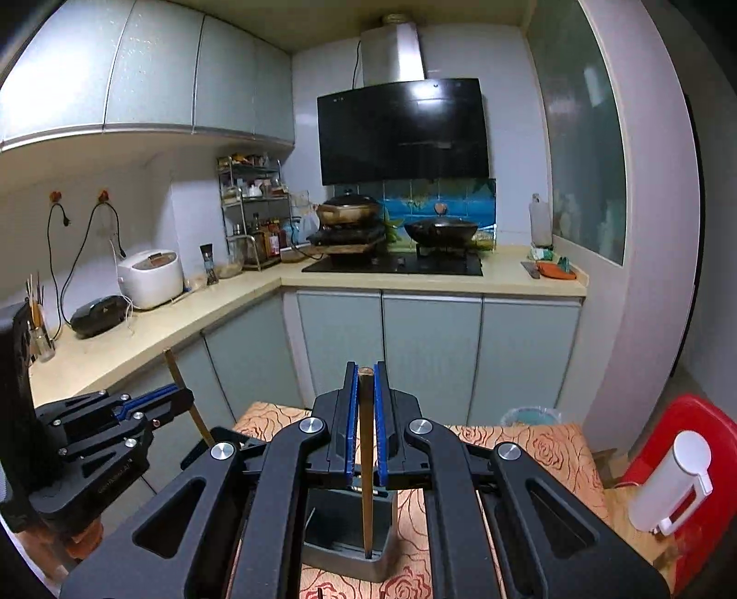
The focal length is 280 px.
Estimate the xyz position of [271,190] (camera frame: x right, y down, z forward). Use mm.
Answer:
(-515, -607, 1403)

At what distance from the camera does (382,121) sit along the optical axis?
46.63 inches

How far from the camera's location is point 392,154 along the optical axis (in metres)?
1.238

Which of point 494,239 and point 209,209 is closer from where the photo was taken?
point 209,209

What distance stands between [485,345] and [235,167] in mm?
1364

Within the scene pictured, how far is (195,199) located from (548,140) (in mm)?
1732

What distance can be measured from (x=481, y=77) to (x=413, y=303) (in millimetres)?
1241

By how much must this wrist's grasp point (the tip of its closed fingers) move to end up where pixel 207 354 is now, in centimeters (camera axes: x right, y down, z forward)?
(-51.0, 13.1, 67.1)

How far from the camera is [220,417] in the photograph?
2.743 ft

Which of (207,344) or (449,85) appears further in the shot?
(449,85)

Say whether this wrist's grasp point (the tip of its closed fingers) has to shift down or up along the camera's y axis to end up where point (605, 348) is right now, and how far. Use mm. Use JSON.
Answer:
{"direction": "down", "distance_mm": 97}

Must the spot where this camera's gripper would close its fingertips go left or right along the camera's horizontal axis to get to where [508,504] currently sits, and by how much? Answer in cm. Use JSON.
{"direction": "right", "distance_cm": 3.1}

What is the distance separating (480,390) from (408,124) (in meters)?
1.233

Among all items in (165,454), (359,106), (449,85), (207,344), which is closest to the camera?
(165,454)

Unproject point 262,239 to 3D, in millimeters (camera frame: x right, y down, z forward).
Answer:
(-516, -314, 1324)

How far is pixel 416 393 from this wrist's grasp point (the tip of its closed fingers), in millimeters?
1086

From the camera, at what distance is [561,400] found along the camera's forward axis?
890 millimetres

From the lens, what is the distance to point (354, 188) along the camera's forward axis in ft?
4.801

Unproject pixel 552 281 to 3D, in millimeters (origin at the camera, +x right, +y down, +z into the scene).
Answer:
(659, -75, 843)

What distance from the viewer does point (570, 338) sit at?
0.838 metres

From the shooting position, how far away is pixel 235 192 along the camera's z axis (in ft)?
3.952

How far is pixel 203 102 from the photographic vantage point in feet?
2.666

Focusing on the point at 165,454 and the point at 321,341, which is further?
the point at 321,341

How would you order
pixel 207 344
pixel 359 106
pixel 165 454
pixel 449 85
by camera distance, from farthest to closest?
pixel 359 106, pixel 449 85, pixel 207 344, pixel 165 454

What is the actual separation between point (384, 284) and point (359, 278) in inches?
3.82

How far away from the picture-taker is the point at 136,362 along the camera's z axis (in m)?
0.536

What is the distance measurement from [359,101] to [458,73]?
1.815 ft
